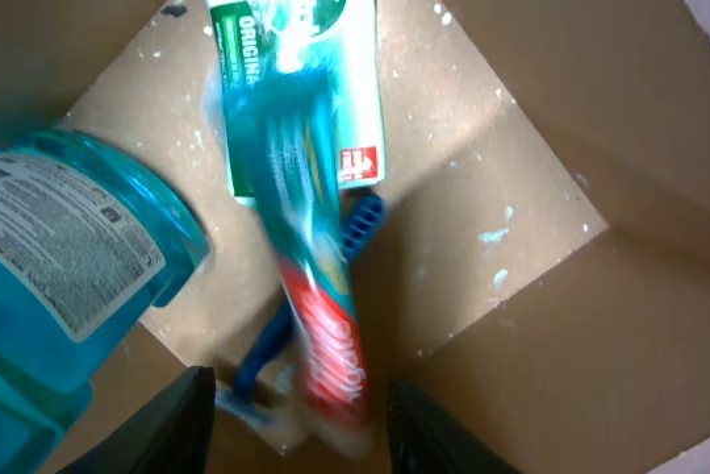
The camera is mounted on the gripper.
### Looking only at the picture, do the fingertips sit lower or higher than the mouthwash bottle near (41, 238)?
lower

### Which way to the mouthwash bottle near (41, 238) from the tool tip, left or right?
left

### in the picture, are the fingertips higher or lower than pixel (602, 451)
higher

